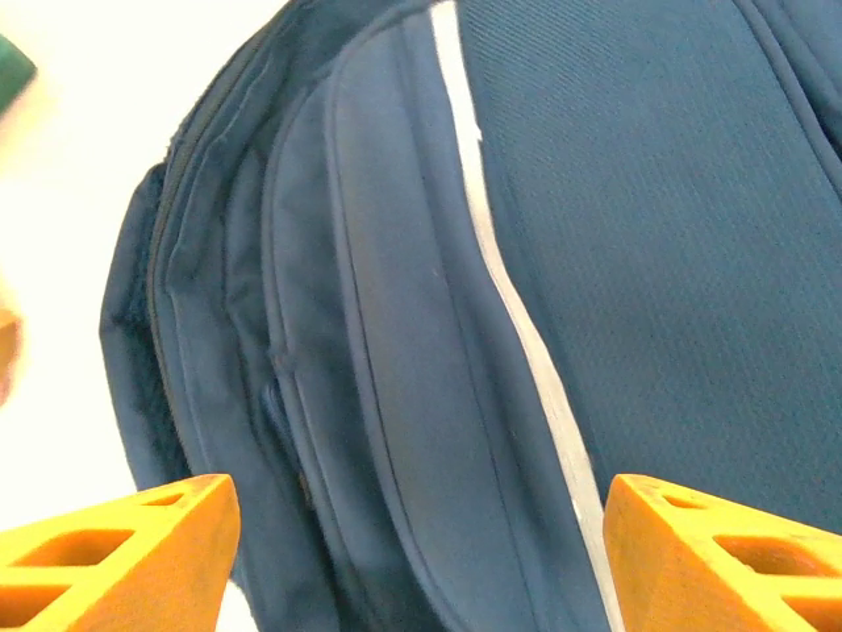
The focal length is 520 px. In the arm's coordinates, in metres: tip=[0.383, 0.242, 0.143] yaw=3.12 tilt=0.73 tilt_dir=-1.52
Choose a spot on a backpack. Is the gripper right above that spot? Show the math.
Backpack: pixel (463, 262)
Spot straight below the gripper: (439, 491)
Error right in the image: about 0.009 m
Error up in the image: about 0.069 m
Image right, in the arm's axes = (cos(yaw), sin(yaw)) = (cos(3.12), sin(3.12)) = (-1.000, 0.022)
Image up, in the arm's axes = (-sin(yaw), cos(yaw)) = (-0.022, -1.000)
Move = error right * image right + error up * image up = 0.009 * (-1.000, 0.022) + 0.069 * (-0.022, -1.000) = (-0.011, -0.069) m
New position = tip + move = (0.383, 0.242) + (-0.011, -0.069) = (0.372, 0.173) m
Distance to move = sqrt((-0.011)^2 + (-0.069)^2) = 0.070 m
Lined up (within 0.02 m)? 0.070 >= 0.02, so no
